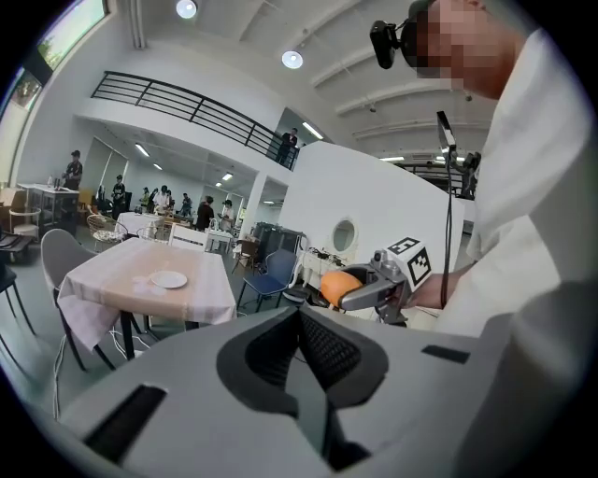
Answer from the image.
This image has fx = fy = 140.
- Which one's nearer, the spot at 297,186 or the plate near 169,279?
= plate near 169,279
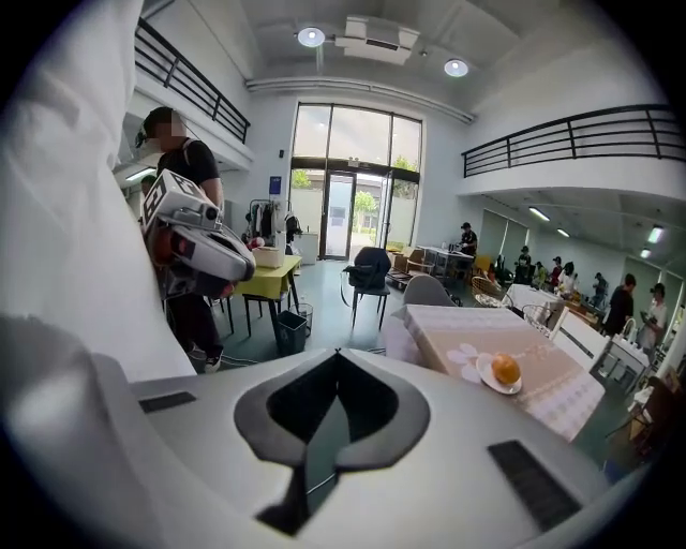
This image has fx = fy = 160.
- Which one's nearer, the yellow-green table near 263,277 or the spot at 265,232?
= yellow-green table near 263,277
